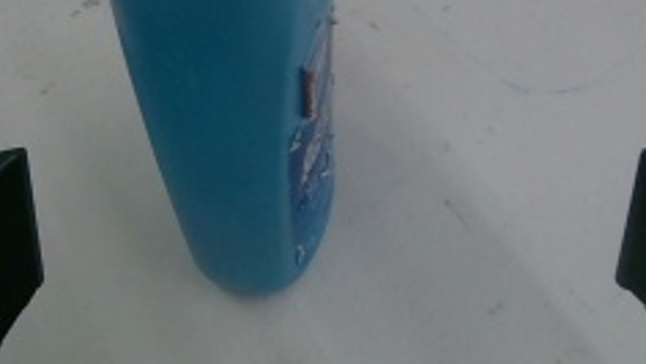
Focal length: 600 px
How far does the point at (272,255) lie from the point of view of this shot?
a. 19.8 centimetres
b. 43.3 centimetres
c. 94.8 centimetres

a. 19.8 centimetres

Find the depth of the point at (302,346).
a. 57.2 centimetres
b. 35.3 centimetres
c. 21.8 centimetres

c. 21.8 centimetres

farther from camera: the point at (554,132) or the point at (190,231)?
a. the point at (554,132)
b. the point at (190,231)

a. the point at (554,132)

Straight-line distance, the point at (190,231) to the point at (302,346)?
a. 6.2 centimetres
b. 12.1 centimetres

a. 6.2 centimetres

